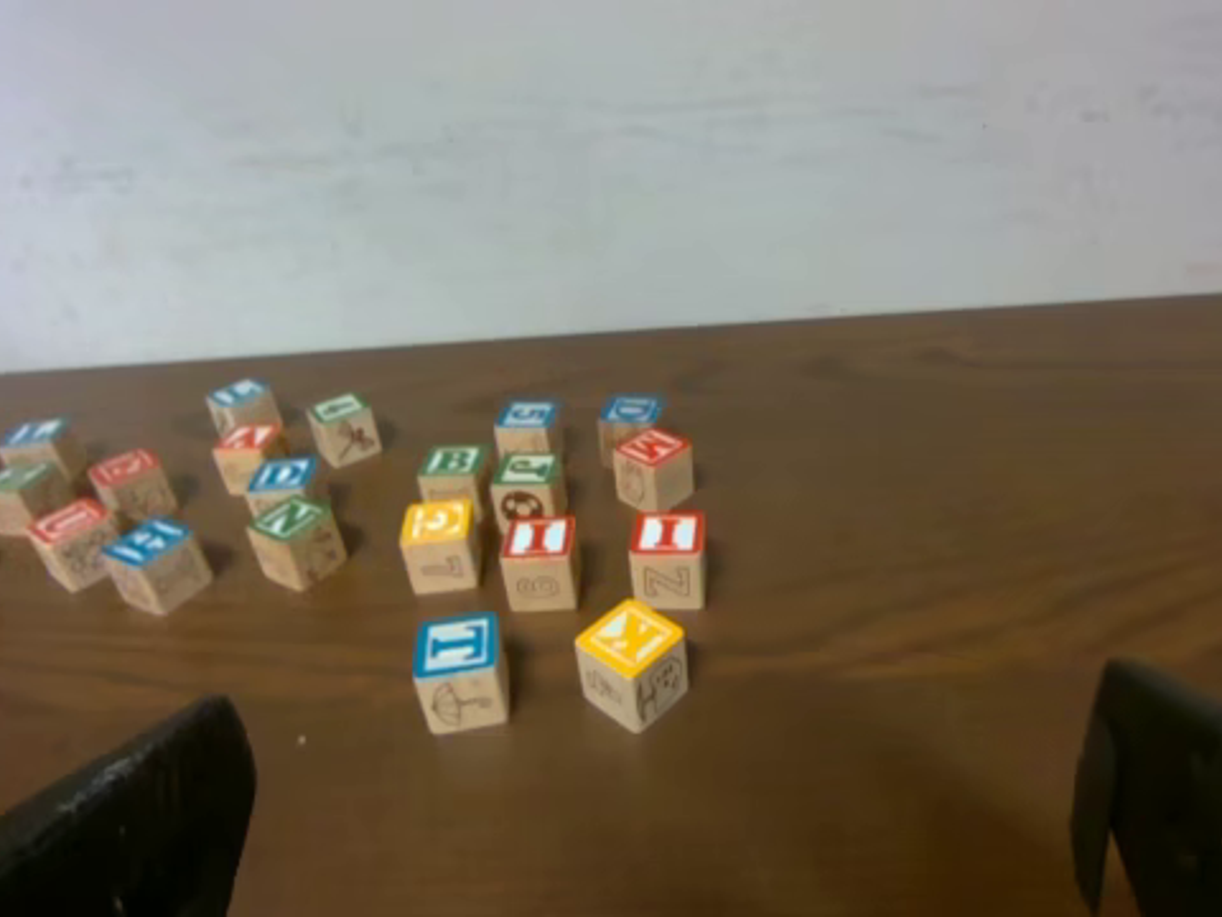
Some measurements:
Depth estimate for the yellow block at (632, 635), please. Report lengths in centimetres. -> 30.5 centimetres
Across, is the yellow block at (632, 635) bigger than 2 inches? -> no
